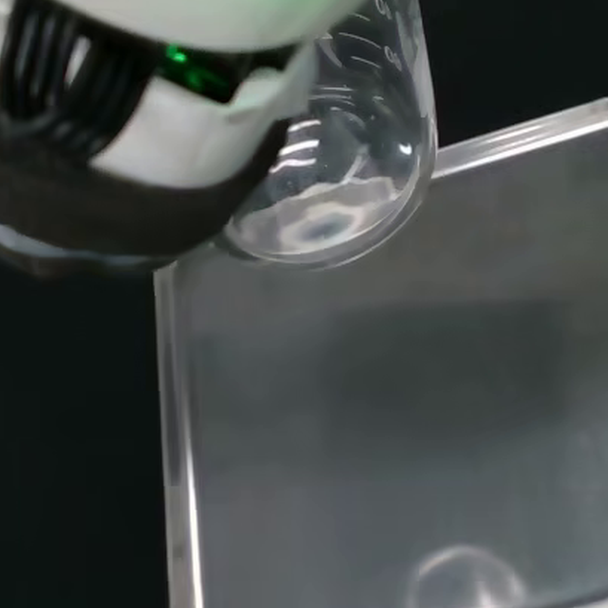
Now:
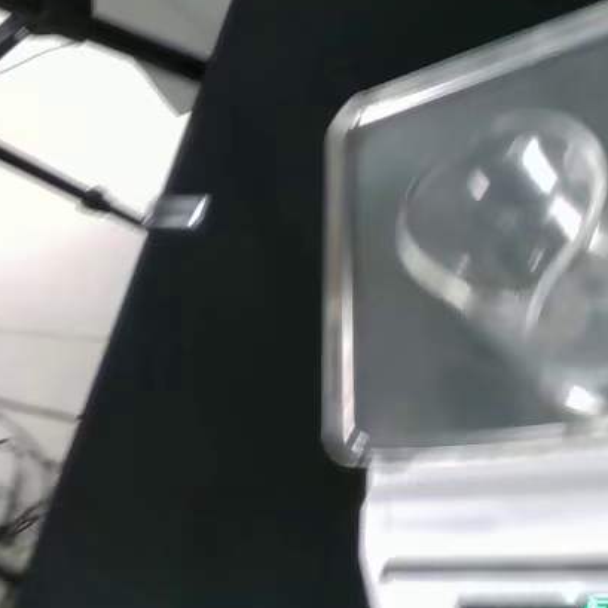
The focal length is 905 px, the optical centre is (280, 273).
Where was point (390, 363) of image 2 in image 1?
[241, 542]
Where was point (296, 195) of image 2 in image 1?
[76, 351]
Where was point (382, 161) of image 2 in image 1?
[208, 308]
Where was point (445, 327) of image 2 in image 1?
[305, 495]
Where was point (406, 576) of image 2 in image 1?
out of view
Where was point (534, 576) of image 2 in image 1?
out of view
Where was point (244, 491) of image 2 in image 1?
out of view
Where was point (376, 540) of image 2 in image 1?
out of view
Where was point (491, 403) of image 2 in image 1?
[372, 584]
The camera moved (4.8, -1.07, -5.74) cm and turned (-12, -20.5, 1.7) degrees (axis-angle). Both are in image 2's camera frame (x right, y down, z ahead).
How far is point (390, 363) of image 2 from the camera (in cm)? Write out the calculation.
Match in image 1: (241, 542)
Lens distortion: small
Without the rotation = (241, 542) rotated by (12, 20.5, -1.7) degrees = (576, 348)
Shift in x = 576 - 390 = 186 px
Pixels from centre = 576 - 280 = 296 px
Depth = (focal length * move right - pixels from centre * move ahead) / shift = (905 * 4.8 - 296 * (-5.74)) / 186 = (4344 - (-1699.04)) / 186 = 6043.04 / 186 = 32.5 cm
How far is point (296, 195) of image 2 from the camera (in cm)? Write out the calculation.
Match in image 1: (76, 351)
Lens distortion: small
Without the rotation = (76, 351) rotated by (12, 20.5, -1.7) degrees = (404, 160)
Shift in x = 404 - 296 = 108 px
Pixels from centre = 404 - 280 = 124 px
Depth = (focal length * move right - pixels from centre * move ahead) / shift = (905 * 4.8 - 124 * (-5.74)) / 108 = (4344 - (-711.76)) / 108 = 5055.76 / 108 = 46.8 cm
